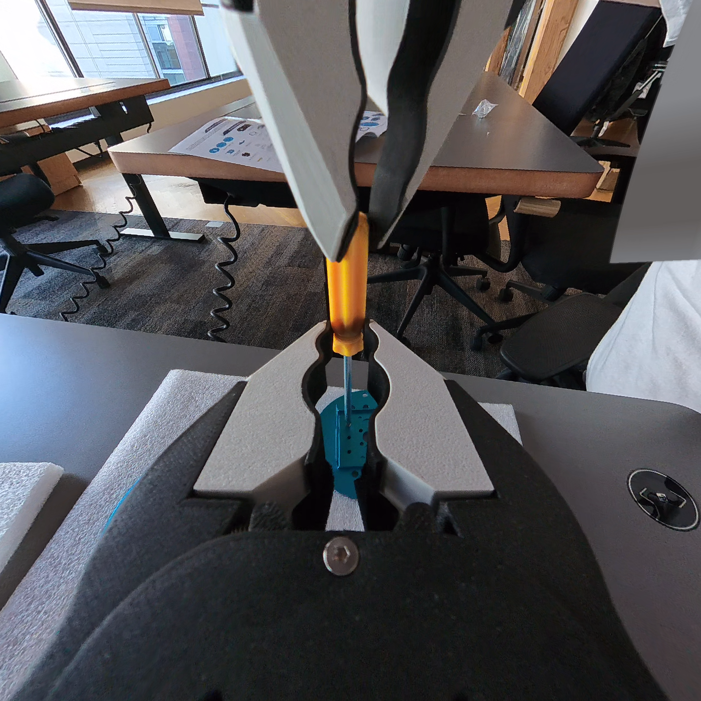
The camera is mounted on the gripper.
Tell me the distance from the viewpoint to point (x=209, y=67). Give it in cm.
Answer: 473.7 cm from the camera.
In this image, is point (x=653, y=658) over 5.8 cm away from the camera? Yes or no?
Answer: Yes.
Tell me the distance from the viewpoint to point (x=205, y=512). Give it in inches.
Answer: Close to 2.4 in.
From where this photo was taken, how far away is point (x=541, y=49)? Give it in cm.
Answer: About 231.5 cm from the camera.
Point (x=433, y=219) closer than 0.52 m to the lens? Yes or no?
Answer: No.
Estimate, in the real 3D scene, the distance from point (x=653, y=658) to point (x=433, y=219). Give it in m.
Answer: Close to 0.984 m.
